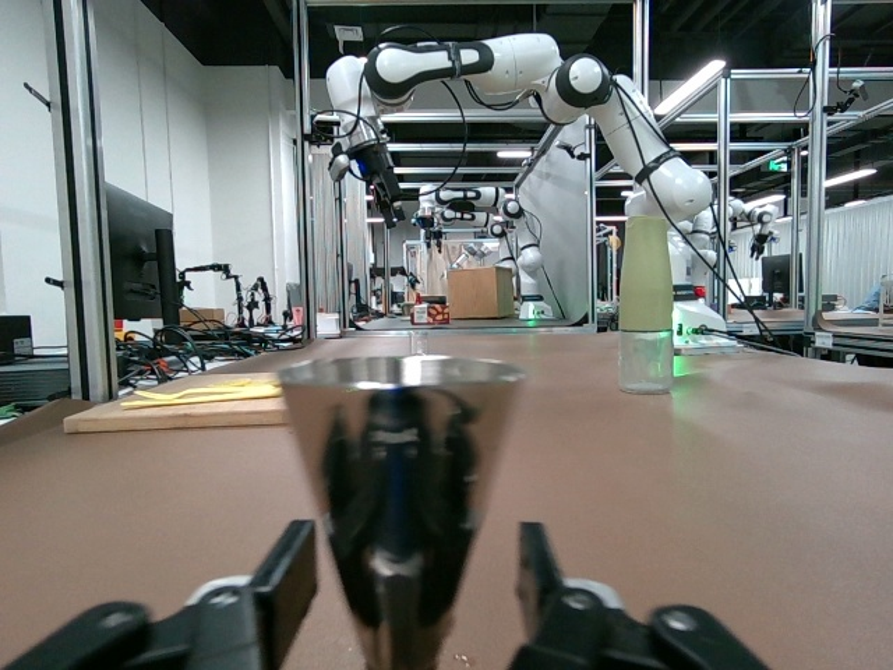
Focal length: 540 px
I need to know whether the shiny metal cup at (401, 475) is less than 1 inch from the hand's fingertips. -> no
